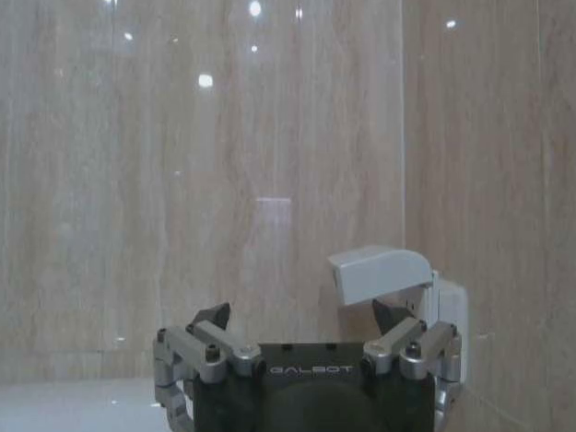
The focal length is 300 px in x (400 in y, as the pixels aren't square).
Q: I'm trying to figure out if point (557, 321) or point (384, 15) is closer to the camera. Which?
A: point (557, 321)
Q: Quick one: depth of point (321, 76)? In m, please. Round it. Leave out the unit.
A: 0.48
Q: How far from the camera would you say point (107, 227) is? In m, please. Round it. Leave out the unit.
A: 0.43
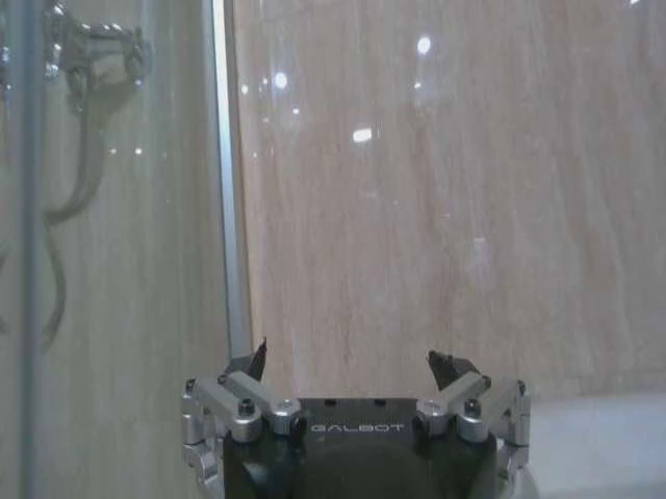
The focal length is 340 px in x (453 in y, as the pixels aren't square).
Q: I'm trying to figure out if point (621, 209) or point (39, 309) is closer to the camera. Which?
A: point (621, 209)
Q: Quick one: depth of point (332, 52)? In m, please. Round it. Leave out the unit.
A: 0.68
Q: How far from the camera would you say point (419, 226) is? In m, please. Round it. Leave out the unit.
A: 0.61
